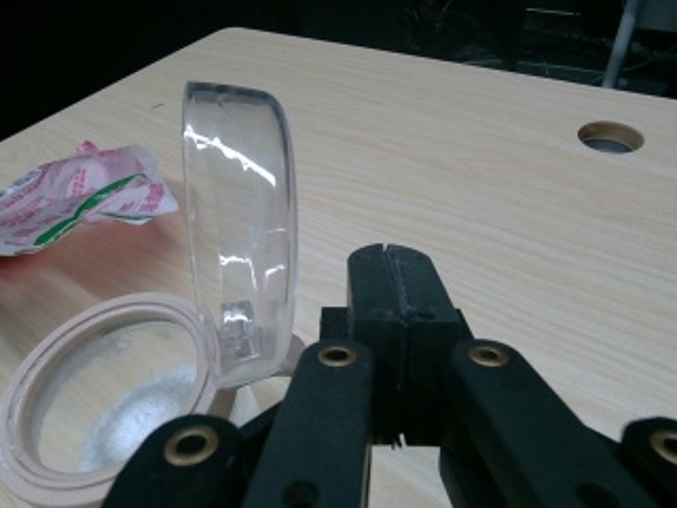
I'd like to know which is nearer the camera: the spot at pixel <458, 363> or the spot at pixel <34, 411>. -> The nearer one is the spot at pixel <458, 363>.
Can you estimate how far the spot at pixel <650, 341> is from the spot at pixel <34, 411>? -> Just about 0.286 metres.
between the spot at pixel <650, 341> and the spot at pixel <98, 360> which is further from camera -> I think the spot at pixel <650, 341>.
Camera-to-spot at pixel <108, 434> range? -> Estimated at 0.182 metres.
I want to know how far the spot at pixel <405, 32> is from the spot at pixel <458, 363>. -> About 1.752 metres.
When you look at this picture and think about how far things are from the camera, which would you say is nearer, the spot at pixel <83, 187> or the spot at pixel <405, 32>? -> Pretty sure it's the spot at pixel <83, 187>.
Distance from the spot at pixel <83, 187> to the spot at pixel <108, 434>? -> Estimated: 0.206 metres.
